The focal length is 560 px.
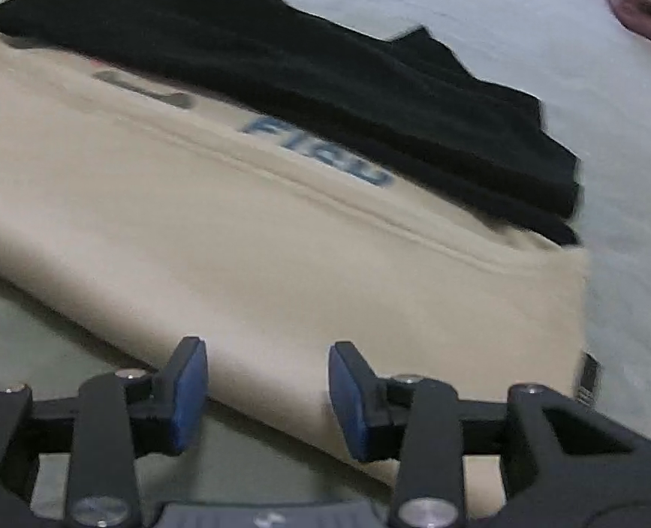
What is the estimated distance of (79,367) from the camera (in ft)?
0.58

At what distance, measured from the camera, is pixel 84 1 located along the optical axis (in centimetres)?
32.6

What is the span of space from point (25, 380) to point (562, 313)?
0.698ft

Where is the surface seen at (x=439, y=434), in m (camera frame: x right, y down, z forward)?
(0.017, 0.025, 0.080)

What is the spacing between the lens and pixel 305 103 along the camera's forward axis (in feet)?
0.97

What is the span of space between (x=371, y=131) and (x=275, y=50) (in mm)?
101

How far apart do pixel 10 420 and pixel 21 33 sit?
32.4cm

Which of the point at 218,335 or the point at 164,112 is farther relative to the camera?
the point at 164,112

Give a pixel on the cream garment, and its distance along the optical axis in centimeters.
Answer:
(186, 244), 21.3 centimeters

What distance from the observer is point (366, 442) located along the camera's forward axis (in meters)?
0.09

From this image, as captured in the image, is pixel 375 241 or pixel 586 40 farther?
pixel 586 40

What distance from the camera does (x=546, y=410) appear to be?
8.5 cm

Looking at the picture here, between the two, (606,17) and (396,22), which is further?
(606,17)

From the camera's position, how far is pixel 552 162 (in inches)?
12.56

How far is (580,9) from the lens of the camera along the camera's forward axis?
721mm

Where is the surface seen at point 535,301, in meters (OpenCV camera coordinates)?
(0.092, 0.017, 0.232)

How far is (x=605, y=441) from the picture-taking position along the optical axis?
0.07m

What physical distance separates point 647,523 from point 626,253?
0.28m

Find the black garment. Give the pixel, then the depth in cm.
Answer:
(299, 72), 32.6 cm
